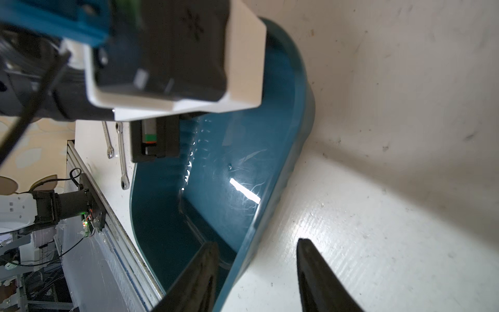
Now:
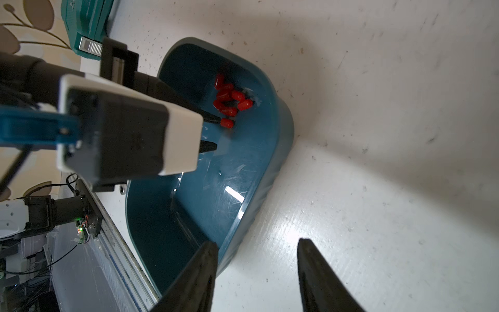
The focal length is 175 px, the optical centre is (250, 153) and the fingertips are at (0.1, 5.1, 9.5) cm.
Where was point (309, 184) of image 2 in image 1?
[319, 184]
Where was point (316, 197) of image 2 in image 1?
[327, 199]
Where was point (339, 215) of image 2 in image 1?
[353, 220]
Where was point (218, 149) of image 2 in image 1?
[226, 138]
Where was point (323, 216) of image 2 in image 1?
[334, 220]
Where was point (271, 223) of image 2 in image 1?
[279, 225]
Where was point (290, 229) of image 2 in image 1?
[297, 233]
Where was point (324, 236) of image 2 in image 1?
[335, 242]
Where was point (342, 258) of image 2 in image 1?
[356, 266]
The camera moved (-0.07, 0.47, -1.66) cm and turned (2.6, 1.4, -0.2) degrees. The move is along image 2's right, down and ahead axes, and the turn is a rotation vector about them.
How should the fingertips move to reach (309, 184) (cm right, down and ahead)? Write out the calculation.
In image 1: (319, 184)
Lens distortion: small
With the camera's turn undone = (319, 184) rotated by (-2.6, -1.4, 0.2) degrees = (315, 192)
Shift in y = 192 - 184 = 8 px, too small to triangulate
Estimated depth ~ 16.5 cm
Right of the camera ~ 5.5 cm
Down from the camera ~ 2.7 cm
Offset = (right, down, depth) - fingertips = (5.5, 2.7, 16.5) - (0.1, 5.1, 9.5) = (5.4, -2.4, 7.0) cm
Between the fingers? no
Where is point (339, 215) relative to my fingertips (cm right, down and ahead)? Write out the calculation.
In image 1: (353, 220)
Lens distortion: small
With the camera's turn undone = (353, 220) rotated by (-2.6, -1.4, 0.2) degrees = (349, 229)
Shift in y = 229 - 215 = 14 px
Pixels from centre = 229 - 153 = 76 px
Depth = (focal length * move down - pixels from centre * move ahead) / shift = (175 * 0.47 - 76 * (-1.66)) / 14 = (82.25 - (-126.16)) / 14 = 208.41 / 14 = 14.9 cm
Right of the camera ~ 7.5 cm
Down from the camera ~ 4.9 cm
Offset = (right, down, depth) - fingertips = (7.5, 4.9, 14.9) - (0.1, 5.1, 9.5) = (7.4, -0.2, 5.4) cm
Between the fingers? no
